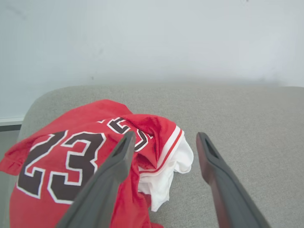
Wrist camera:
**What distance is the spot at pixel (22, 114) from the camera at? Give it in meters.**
0.571 meters

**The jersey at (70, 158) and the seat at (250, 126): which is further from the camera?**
The seat

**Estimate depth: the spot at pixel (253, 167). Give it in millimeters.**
293 millimeters

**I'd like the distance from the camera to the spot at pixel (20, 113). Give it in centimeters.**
56.6 centimeters

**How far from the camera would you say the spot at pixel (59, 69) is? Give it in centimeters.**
46.0 centimeters

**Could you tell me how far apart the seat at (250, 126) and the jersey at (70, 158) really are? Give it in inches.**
14.8 inches

